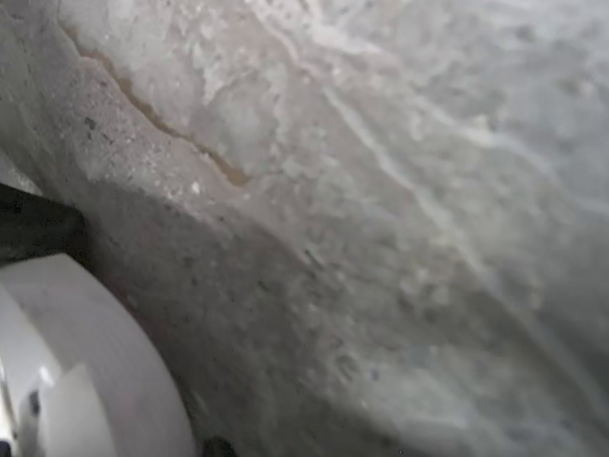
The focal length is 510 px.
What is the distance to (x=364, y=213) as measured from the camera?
0.081 m

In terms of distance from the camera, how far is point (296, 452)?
9.8cm

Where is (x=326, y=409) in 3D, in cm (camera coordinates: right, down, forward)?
(0.2, 2.7, 9.2)

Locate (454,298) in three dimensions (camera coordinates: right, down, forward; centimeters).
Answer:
(1.7, 0.8, 7.7)

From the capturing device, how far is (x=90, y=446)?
7.8 cm

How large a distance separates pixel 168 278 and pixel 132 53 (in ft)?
0.150

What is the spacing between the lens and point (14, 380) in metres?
0.085

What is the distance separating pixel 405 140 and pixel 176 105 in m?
0.043

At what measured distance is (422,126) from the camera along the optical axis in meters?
0.074

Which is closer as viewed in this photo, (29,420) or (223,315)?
(29,420)

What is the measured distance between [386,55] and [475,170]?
17 millimetres

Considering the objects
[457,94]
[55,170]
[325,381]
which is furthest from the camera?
[55,170]

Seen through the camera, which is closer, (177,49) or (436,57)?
(436,57)

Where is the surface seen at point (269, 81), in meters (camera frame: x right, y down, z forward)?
(-0.006, -0.022, 0.084)

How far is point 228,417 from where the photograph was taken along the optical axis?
0.349ft

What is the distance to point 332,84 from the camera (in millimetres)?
79

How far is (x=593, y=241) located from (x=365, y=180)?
0.97 inches

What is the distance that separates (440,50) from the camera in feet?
0.233

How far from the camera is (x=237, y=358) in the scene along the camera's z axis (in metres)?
0.102

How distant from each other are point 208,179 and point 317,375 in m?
0.036

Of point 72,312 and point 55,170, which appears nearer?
point 72,312

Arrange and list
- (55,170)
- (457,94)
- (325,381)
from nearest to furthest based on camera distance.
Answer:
1. (457,94)
2. (325,381)
3. (55,170)
